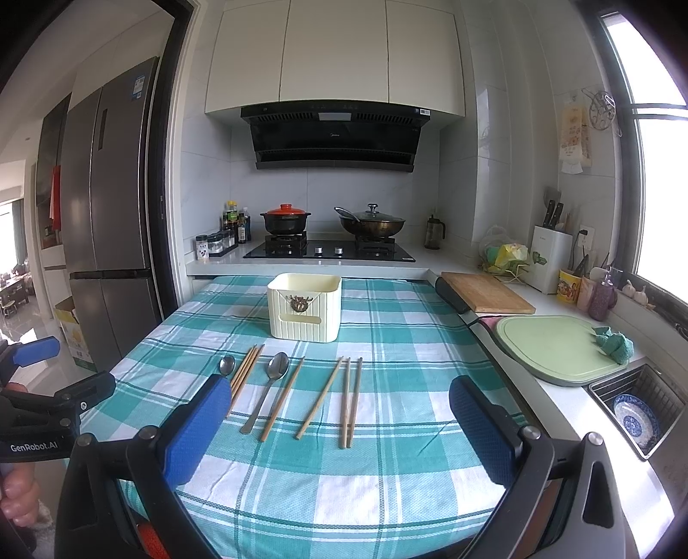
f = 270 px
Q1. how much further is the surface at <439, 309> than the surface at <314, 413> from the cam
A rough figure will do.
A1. 39 centimetres

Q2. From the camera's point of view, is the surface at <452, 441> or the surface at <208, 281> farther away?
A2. the surface at <208, 281>

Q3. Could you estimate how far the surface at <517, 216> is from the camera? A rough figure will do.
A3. 92 centimetres

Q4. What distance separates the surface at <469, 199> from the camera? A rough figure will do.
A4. 104 centimetres

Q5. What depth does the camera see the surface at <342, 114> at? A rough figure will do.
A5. 102 centimetres

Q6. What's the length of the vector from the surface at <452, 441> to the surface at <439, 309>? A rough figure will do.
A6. 51 centimetres

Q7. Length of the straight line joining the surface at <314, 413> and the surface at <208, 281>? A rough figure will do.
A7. 88 centimetres

